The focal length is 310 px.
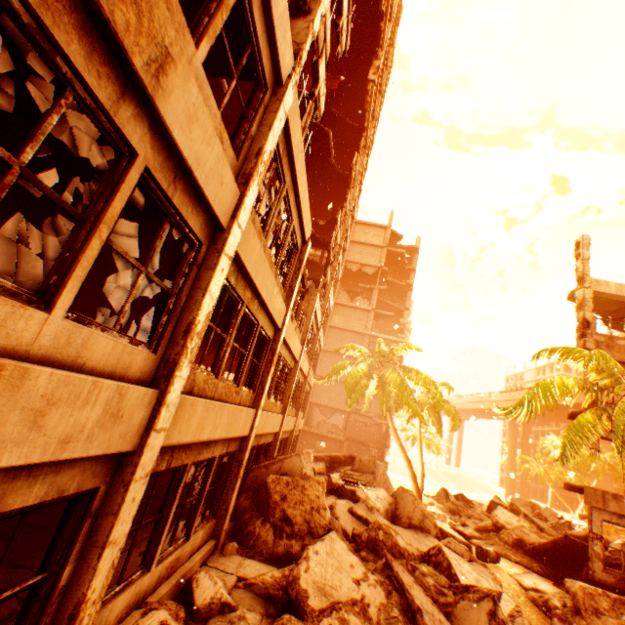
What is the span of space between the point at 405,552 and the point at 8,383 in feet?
31.3

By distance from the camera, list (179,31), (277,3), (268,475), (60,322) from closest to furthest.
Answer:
(60,322) → (179,31) → (277,3) → (268,475)

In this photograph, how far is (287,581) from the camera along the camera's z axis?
600 cm

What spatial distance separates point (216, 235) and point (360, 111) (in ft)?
84.9

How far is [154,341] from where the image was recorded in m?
3.75

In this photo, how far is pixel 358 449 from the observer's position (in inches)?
1693

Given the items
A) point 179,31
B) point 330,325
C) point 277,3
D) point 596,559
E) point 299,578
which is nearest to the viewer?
point 179,31

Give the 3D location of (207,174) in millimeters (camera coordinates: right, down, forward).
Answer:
(-1258, -1656, 3744)

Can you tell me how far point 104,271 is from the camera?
922cm

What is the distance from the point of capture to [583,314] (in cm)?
1427

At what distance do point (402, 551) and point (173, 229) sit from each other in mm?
9396

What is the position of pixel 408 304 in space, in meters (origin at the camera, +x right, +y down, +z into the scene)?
(13.60, -1.17, 44.19)

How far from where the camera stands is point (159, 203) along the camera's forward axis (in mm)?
3348

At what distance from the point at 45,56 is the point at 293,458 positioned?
32.5 ft

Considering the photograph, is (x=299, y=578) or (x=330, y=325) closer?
(x=299, y=578)

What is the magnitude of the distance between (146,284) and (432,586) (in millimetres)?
10647

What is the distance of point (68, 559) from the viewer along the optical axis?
309 centimetres

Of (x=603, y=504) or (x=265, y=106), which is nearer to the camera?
(x=265, y=106)

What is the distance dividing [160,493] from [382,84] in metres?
31.0

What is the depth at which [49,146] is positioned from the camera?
416 centimetres

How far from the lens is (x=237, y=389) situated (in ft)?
22.9

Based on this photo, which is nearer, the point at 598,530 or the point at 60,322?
the point at 60,322

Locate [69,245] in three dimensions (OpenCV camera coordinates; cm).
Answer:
(-191, -53, 246)
